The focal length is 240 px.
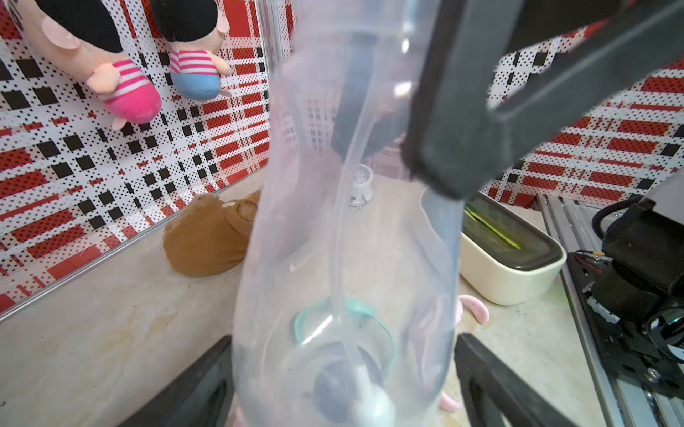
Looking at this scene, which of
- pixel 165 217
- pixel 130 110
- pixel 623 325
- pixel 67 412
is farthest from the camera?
pixel 165 217

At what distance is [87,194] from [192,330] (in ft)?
1.10

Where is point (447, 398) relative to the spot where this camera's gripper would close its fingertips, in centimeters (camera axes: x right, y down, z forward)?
(10.3, 12.6, 14.6)

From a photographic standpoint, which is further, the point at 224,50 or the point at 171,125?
the point at 224,50

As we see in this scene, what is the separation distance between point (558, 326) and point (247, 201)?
44.4 cm

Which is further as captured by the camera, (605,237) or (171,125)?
(171,125)

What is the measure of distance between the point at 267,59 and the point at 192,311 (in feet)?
2.12

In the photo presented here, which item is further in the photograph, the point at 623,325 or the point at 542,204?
the point at 542,204

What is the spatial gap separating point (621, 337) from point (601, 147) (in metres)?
0.39

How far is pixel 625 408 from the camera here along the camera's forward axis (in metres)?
0.24

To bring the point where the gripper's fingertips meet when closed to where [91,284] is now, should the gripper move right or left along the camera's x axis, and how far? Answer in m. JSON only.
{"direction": "left", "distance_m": 0.399}

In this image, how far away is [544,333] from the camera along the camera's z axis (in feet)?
1.01

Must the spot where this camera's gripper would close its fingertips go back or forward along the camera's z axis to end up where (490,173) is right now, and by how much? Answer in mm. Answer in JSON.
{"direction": "back", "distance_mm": 52}

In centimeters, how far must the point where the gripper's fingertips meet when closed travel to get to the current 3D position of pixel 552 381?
31.1

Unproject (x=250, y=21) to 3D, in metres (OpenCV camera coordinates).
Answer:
(-0.246, -0.460, 0.621)

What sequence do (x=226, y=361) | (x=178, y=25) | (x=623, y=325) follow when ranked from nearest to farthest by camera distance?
1. (x=226, y=361)
2. (x=623, y=325)
3. (x=178, y=25)

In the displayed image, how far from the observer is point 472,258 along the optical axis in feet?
1.15

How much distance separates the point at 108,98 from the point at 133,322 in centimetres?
29.9

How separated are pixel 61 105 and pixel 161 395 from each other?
0.54 meters

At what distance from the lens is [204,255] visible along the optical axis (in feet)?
1.16

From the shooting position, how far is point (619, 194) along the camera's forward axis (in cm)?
52.3

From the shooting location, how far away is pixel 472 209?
412 mm

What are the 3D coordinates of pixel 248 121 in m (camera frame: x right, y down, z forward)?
(-0.280, -0.242, 0.696)

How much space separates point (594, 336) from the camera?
29.7 cm

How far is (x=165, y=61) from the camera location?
48.3 centimetres

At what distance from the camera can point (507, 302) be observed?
331mm

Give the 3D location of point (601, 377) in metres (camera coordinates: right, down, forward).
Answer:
(0.282, 0.172, 0.264)
